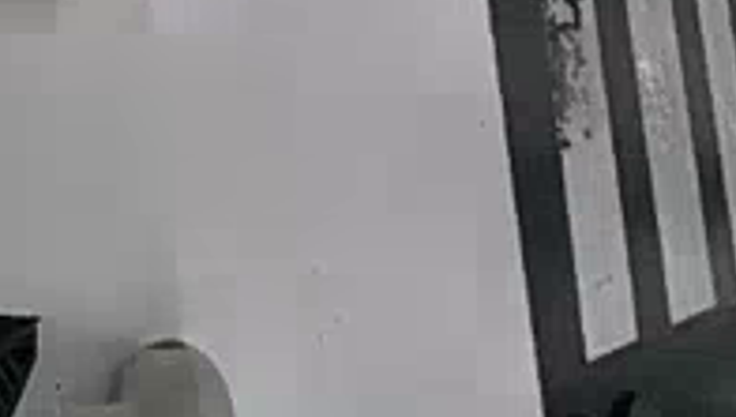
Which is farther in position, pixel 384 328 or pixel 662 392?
pixel 662 392

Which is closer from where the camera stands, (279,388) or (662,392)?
(279,388)

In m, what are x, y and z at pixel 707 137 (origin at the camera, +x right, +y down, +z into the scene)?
(1.485, -0.321, 3.648)

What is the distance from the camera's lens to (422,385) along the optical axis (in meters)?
0.503

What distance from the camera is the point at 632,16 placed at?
3084 mm

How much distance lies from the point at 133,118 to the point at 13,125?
0.188ft

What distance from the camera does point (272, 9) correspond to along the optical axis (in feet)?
1.405

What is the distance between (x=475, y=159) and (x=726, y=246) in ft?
11.278

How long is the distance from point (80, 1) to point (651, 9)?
3254 millimetres

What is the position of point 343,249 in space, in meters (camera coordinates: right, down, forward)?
(-0.015, 0.022, 0.457)

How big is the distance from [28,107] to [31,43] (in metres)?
0.026

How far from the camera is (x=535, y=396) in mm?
609

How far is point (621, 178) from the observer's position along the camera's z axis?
2.807 meters

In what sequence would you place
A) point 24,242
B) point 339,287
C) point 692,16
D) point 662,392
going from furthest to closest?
1. point 692,16
2. point 662,392
3. point 339,287
4. point 24,242

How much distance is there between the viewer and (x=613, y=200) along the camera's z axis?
2.729m

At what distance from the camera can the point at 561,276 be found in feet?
7.784

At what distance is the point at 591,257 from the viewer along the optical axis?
255.3 cm

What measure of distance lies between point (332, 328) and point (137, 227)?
136 millimetres

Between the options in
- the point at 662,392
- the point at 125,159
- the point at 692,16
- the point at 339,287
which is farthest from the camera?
the point at 692,16

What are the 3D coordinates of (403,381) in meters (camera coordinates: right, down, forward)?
(0.019, 0.099, 0.490)

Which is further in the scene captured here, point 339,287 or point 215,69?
point 339,287

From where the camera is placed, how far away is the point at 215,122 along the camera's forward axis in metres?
0.390

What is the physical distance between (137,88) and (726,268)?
3.672m
